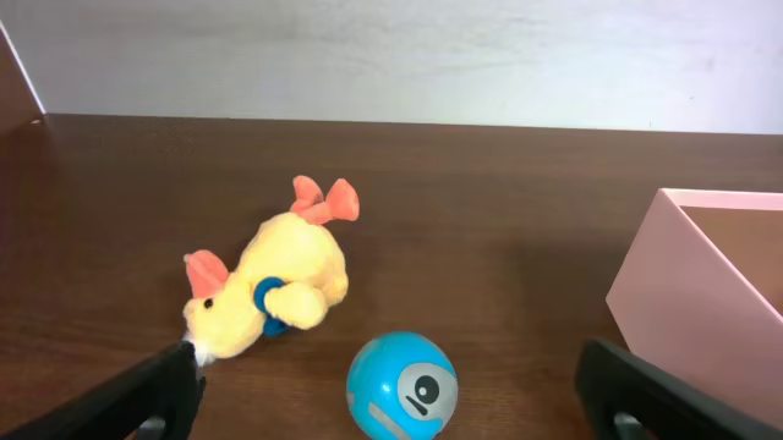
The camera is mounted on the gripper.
**Question:** Can you confirm the container at pixel 685,307 lies to the right of the end effector? True or false?
**Answer:** True.

**Question:** How much more must the gripper move forward for its fingers to be level with the container at pixel 685,307? Answer in cm.
**Answer:** Approximately 11.2 cm.

